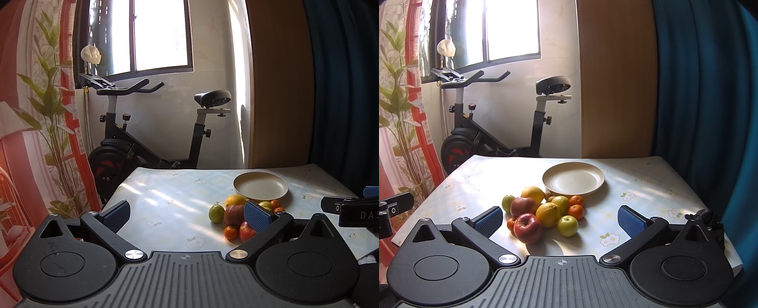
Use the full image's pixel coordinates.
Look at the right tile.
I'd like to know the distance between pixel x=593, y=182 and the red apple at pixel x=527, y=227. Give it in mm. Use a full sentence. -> The Euclidean distance from pixel x=593, y=182 to the red apple at pixel x=527, y=227 measures 286 mm.
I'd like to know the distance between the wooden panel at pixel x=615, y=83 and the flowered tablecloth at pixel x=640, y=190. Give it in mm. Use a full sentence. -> The Euclidean distance from the wooden panel at pixel x=615, y=83 to the flowered tablecloth at pixel x=640, y=190 measures 401 mm.
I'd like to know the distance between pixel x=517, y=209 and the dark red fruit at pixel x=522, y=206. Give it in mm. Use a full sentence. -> The Euclidean distance from pixel x=517, y=209 to the dark red fruit at pixel x=522, y=206 measures 15 mm.
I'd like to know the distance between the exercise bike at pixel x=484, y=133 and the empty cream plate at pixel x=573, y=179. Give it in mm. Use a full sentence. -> The Euclidean distance from the exercise bike at pixel x=484, y=133 to the empty cream plate at pixel x=573, y=179 measures 793 mm.
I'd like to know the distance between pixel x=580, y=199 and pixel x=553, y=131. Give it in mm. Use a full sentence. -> The Euclidean distance from pixel x=580, y=199 to pixel x=553, y=131 measures 970 mm.
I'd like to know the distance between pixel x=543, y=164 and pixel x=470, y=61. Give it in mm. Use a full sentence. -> The Euclidean distance from pixel x=543, y=164 to pixel x=470, y=61 measures 1287 mm.
